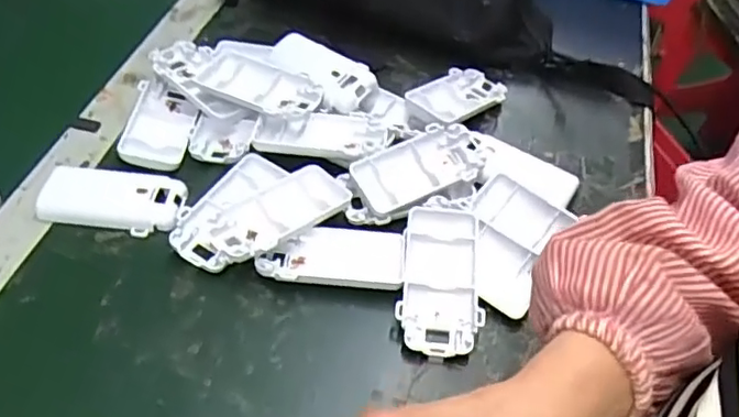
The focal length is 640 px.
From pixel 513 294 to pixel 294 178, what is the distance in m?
0.170

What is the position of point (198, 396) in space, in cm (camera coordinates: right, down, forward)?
(-9.5, 10.5, 35.4)

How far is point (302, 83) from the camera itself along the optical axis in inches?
19.04

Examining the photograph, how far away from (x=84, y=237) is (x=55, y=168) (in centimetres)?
6.7

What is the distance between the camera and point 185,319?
0.385m

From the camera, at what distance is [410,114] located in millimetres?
502

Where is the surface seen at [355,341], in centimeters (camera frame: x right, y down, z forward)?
(-0.8, 8.1, 38.8)

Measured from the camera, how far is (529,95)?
55.8cm

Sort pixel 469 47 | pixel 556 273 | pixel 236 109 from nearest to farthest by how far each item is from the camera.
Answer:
pixel 556 273 → pixel 236 109 → pixel 469 47

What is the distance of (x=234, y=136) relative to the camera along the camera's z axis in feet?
1.616

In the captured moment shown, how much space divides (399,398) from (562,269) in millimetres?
130

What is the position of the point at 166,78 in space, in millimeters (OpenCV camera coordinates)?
(-162, -103, 508)

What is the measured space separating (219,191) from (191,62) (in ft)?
0.486

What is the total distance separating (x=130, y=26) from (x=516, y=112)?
1.508 ft

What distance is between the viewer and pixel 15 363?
14.24 inches

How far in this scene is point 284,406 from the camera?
13.97 inches

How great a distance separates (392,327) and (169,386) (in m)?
0.135

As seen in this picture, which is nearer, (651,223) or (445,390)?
(651,223)

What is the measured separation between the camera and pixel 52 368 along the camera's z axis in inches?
14.21

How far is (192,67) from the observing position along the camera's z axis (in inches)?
20.50

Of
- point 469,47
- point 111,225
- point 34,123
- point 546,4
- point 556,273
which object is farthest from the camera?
point 34,123

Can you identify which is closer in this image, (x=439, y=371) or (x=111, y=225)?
(x=439, y=371)

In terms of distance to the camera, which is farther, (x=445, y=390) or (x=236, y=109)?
(x=236, y=109)
